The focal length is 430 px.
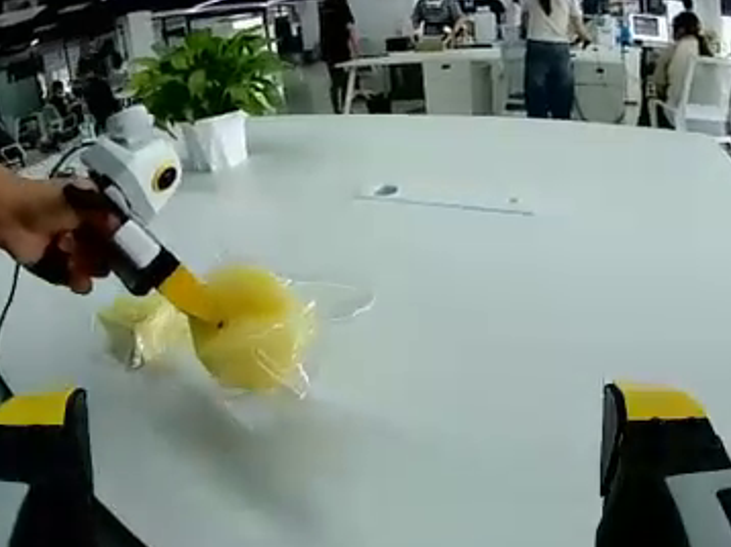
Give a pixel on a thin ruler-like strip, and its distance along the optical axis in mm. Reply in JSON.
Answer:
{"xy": [450, 201], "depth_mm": 659}

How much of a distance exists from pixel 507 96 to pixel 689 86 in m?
1.57

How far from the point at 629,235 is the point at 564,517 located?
41.5 cm

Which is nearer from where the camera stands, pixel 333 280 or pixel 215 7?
pixel 333 280

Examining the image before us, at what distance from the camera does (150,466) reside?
0.907 feet

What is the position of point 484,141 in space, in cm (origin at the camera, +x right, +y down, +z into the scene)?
(28.2, -30.0, 94.1)

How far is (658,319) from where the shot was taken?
35.6 centimetres

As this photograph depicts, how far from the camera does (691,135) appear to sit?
86.8cm

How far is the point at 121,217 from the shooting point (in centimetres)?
27.7

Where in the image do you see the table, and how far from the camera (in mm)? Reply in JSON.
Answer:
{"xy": [546, 335], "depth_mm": 372}

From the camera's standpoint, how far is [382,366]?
367 mm

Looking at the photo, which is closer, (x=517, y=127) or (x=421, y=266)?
(x=421, y=266)

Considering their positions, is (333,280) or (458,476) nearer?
(458,476)

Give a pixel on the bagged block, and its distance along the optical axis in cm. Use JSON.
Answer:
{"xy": [258, 331], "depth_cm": 27.3}

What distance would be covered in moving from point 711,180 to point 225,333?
0.86 meters

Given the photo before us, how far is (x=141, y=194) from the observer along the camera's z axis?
12.23 inches

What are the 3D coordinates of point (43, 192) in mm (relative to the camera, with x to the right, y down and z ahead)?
(-252, -53, 264)

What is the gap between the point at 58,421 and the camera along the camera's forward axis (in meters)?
0.08

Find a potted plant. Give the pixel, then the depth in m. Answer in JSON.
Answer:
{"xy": [199, 86], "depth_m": 0.747}

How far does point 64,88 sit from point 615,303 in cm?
645.7

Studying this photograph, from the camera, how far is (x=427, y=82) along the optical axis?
302.8cm
